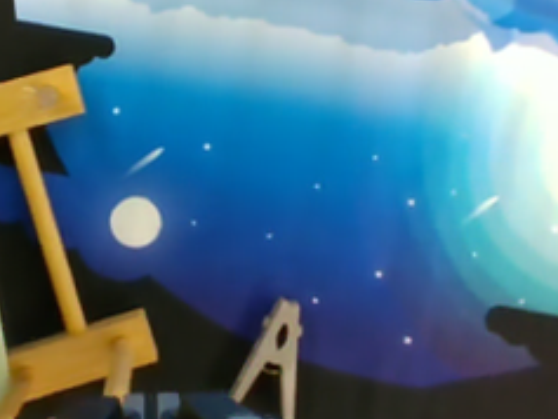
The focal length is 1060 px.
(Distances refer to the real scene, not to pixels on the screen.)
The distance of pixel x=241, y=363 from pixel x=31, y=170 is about 12.6 cm.
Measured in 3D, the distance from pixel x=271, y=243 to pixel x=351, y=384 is 7.2 cm.
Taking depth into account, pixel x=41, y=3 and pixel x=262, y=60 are 10.0 cm apart.
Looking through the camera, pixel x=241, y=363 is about 47.6 cm away.
